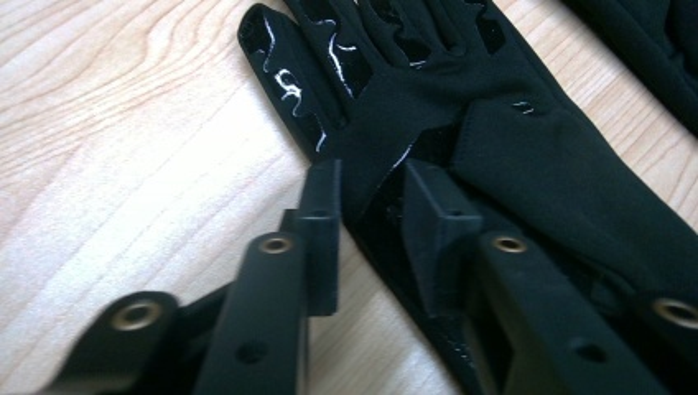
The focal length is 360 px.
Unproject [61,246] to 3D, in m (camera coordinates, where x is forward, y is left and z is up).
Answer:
(0.097, 0.079, -0.013)

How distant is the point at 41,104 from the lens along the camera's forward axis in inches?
4.31

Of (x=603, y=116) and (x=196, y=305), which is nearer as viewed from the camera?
(x=196, y=305)

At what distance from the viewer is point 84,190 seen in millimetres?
103

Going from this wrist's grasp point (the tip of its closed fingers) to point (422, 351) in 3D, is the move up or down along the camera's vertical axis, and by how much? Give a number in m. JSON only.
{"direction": "down", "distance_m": 0.042}

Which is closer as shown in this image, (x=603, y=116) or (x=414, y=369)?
(x=414, y=369)

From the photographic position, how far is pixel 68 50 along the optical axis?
11.7 centimetres

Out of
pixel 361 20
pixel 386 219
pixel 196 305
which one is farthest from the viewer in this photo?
pixel 361 20

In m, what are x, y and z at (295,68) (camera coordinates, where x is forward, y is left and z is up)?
(0.111, 0.017, 0.040)

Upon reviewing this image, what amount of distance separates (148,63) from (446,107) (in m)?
0.100

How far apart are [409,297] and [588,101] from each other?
11.3cm

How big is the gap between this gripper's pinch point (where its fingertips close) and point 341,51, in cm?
5.1

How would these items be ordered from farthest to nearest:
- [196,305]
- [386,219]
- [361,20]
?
[361,20], [386,219], [196,305]

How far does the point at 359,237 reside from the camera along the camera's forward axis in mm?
97

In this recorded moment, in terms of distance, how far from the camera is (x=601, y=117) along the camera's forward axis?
5.62 inches

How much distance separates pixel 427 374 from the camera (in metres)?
0.101

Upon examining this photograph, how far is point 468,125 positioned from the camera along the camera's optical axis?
4.47 inches

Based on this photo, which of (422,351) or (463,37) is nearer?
(422,351)

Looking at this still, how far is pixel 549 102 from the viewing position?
126mm

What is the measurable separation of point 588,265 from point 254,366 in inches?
3.97

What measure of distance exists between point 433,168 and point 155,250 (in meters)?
0.081

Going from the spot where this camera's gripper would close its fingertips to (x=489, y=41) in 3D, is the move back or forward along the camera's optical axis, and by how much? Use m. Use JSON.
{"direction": "forward", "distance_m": 0.020}

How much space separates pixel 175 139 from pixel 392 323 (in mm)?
88

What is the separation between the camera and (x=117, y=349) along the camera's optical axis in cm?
5.1

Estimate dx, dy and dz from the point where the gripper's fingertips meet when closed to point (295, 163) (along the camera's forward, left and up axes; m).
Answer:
(0.001, 0.027, 0.013)

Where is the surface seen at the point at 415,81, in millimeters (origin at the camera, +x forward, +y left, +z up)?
(117, -22, 38)

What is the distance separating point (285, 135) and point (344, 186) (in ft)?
0.092
